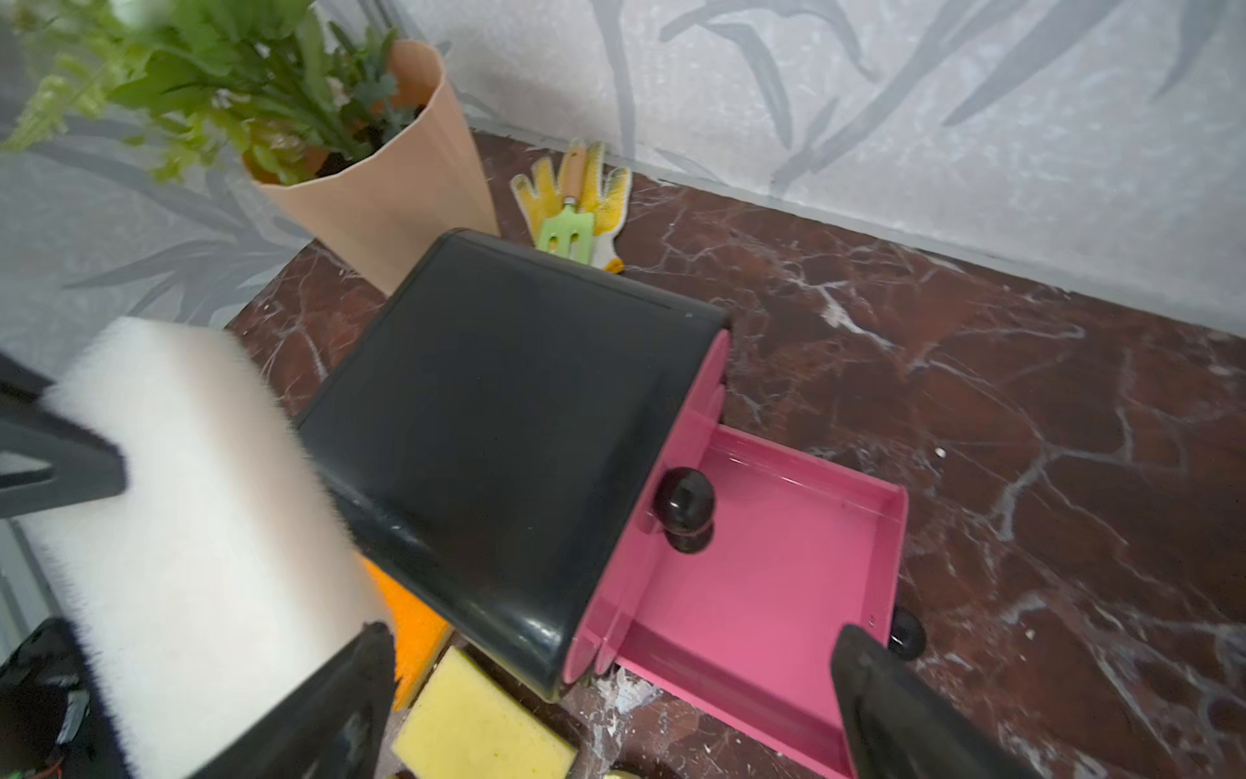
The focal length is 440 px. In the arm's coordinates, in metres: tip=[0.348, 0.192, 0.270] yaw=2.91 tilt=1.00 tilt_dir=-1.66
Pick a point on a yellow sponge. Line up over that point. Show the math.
Yellow sponge: pixel (469, 734)
Going straight down, the gripper lands at: (682, 657)
Error right in the picture ≈ -0.149 m
Error up in the picture ≈ -0.045 m
Picture right, in the arm's axes = (cos(yaw), sin(yaw)) = (cos(2.91), sin(2.91)) = (-0.973, 0.230)
Picture up, in the arm's axes = (-sin(yaw), cos(yaw)) = (-0.230, -0.973)
Move = error right × picture right + error up × picture up = -0.149 × (-0.973, 0.230) + (-0.045) × (-0.230, -0.973) = (0.155, 0.010) m
New position = tip + move = (0.348, 0.192) + (0.155, 0.010) = (0.503, 0.202) m
Distance to move = √(0.155² + 0.010²) = 0.155 m
Lined up already (within 0.02 m)? 0.155 ≥ 0.02, so no
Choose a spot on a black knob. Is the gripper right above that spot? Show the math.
Black knob: pixel (685, 491)
Going straight down, the gripper lands at: (682, 657)
Error right in the picture ≈ 0.015 m
Error up in the picture ≈ 0.062 m
Picture right, in the arm's axes = (cos(yaw), sin(yaw)) = (cos(2.91), sin(2.91)) = (-0.973, 0.230)
Picture up, in the arm's axes = (-sin(yaw), cos(yaw)) = (-0.230, -0.973)
Move = error right × picture right + error up × picture up = 0.015 × (-0.973, 0.230) + 0.062 × (-0.230, -0.973) = (-0.029, -0.057) m
New position = tip + move = (0.348, 0.192) + (-0.029, -0.057) = (0.319, 0.135) m
Distance to move = √((-0.029)² + (-0.057)²) = 0.064 m
Lined up (within 0.02 m)? 0.064 ≥ 0.02, so no
